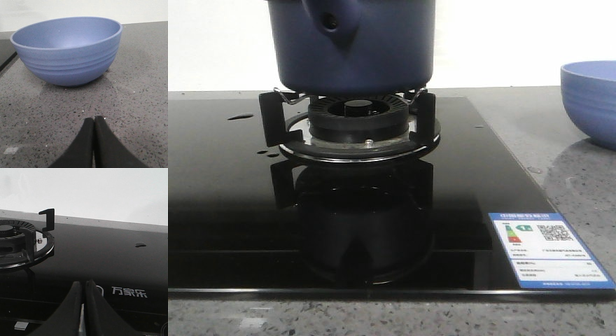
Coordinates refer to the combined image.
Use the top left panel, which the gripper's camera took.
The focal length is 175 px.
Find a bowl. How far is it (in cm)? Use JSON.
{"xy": [66, 50], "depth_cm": 18.1}
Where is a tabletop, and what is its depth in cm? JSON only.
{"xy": [150, 90], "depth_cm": 23.5}
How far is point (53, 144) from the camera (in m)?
0.17
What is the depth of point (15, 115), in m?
0.21
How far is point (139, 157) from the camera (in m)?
0.15
